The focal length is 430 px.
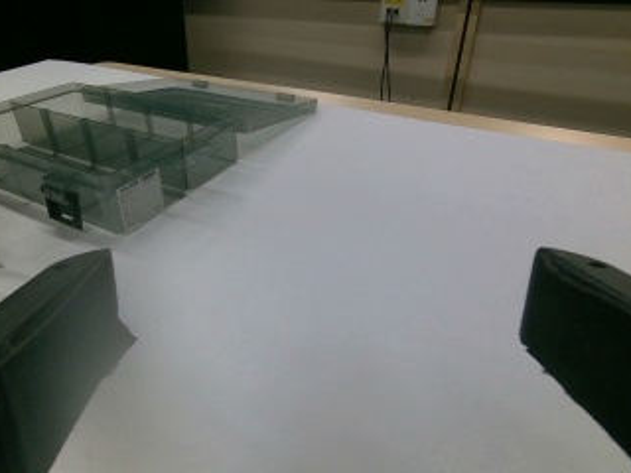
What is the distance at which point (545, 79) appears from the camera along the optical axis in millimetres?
1379

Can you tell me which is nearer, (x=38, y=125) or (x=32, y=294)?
(x=32, y=294)

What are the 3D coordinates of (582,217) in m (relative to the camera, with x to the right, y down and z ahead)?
(0.168, -0.012, 0.283)

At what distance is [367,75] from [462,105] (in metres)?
0.344

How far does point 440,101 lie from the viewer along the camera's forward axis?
152.7 cm

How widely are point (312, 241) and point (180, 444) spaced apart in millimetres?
135

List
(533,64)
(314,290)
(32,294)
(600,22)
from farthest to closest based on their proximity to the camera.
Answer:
(533,64) > (600,22) > (314,290) > (32,294)

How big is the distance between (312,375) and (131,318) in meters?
0.092

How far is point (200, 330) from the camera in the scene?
19.6 cm

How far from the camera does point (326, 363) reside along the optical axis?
0.182 metres

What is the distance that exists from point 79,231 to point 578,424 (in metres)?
0.270

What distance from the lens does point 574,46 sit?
4.289ft

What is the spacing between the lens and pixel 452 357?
0.188 metres

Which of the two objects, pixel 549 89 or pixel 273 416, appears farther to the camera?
pixel 549 89

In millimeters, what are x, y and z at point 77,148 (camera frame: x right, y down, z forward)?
(-192, -71, 330)

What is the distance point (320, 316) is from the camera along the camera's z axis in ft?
0.673

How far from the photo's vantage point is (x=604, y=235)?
26.7cm

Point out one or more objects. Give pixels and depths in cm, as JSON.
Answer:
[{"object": "box", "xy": [91, 138], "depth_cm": 31.6}]
